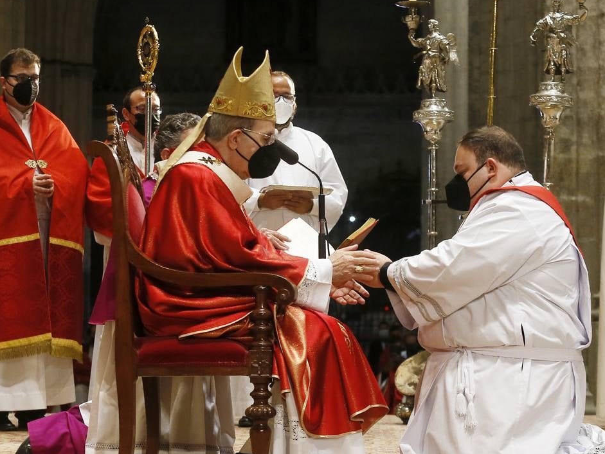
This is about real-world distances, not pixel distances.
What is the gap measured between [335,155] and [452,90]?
22.2 metres

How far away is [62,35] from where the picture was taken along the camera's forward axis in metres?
35.3

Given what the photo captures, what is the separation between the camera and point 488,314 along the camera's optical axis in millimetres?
7662

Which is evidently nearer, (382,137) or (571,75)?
(571,75)

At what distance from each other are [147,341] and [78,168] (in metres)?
5.40

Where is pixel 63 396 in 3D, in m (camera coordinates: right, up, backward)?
(-1.26, -0.89, -12.40)

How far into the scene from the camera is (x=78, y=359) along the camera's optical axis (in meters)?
12.4

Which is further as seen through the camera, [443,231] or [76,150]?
[443,231]

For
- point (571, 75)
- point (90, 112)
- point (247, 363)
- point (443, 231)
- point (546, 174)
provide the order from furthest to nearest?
point (90, 112), point (443, 231), point (571, 75), point (546, 174), point (247, 363)

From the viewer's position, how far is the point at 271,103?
8156 mm

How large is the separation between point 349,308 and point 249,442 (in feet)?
100

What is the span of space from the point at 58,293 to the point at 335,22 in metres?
29.2

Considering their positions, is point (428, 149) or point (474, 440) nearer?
point (474, 440)

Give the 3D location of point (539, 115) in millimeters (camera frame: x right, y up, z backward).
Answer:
(1812, 855, -17920)

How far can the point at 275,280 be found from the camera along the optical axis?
7.26 meters

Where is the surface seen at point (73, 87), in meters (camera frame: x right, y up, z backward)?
(-3.46, 2.10, -35.54)

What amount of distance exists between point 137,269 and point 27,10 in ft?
87.4

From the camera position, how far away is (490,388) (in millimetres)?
7489

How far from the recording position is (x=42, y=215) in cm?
1268

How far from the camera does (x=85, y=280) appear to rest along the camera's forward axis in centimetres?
3618

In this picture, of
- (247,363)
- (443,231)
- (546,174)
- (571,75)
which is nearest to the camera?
(247,363)

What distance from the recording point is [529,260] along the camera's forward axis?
7.63 meters

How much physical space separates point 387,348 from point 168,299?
16.4m
